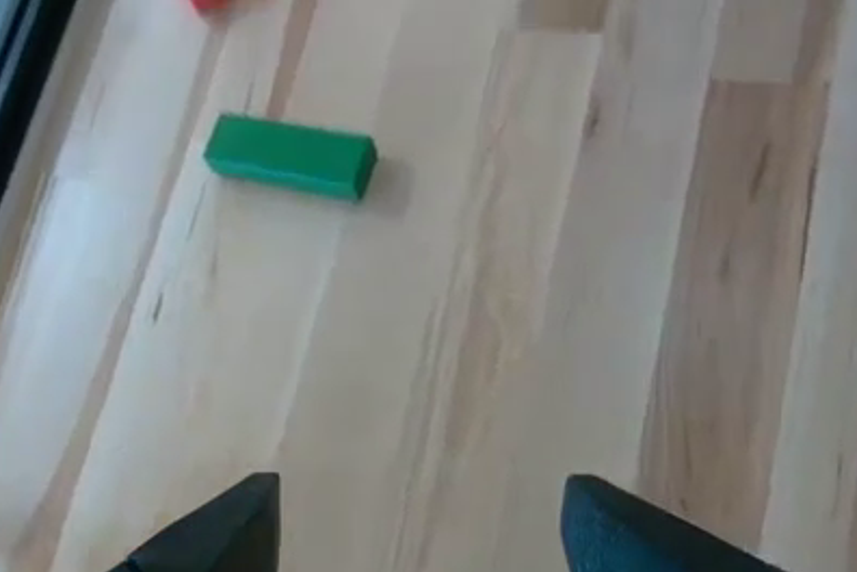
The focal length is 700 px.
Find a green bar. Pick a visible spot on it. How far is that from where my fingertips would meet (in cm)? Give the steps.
Where the fingertips would meet: pixel (435, 510), depth ≈ 11.0 cm
Green bar: pixel (291, 157), depth ≈ 30.4 cm
Forward = object depth − fingertip depth = 30.4 − 11.0 = 19.4 cm
Right of the fingertips ≈ -4.5 cm
Down from the fingertips ≈ -11.9 cm
Distance = √(forward² + right² + down²) = √(19.4² + (-4.5)² + (-11.9)²) = 23.2 cm
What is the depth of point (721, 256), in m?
0.264
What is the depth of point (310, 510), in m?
0.280
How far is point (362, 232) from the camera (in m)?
0.303
